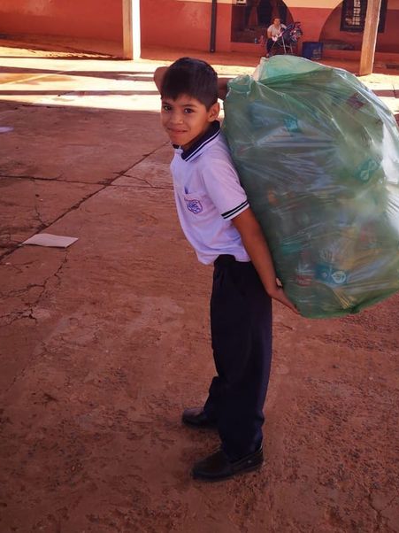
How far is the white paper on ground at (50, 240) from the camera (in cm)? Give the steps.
Endpoints: (22, 244), (77, 238)
Actual span ≈ 35.2 cm
Span in pixels = sqrt((77 - 22)^2 + (244 - 238)^2) = 55 px
Focal length ≈ 580 px
Depth = focal length * actual span / span in pixels = 580 * 35.2 / 55 = 371.2 cm
